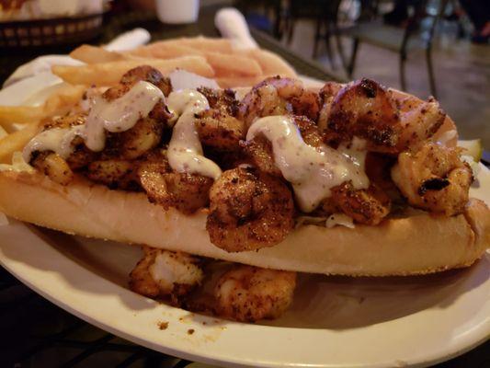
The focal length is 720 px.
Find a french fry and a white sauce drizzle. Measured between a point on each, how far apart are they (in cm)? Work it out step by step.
French fry: at (124, 65), depth ≈ 39.4 cm
White sauce drizzle: at (100, 121), depth ≈ 30.4 cm
Offset in the image plane ≈ 3.8 cm
Depth offset = 39.4 − 30.4 = 9.0 cm
Straight-line distance = √(offset in the image plane² + depth offset²) = √(3.8² + 9.0²) = 9.8 cm
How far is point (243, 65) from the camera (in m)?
0.418
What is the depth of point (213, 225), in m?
0.285
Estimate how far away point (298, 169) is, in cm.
28.9
